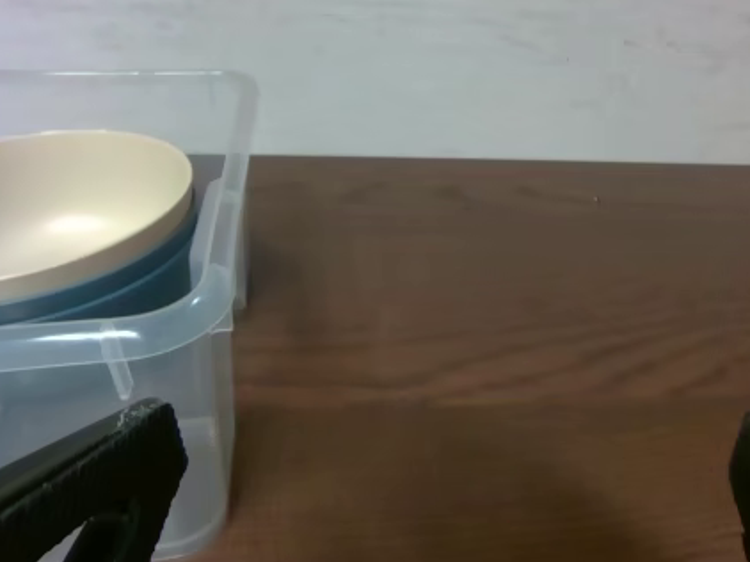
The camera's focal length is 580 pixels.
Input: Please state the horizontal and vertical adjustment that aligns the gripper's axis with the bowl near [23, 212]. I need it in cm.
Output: The gripper should go 26.0 centimeters left and 5.7 centimeters down.
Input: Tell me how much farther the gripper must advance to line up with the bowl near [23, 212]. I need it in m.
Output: Approximately 0.251 meters.
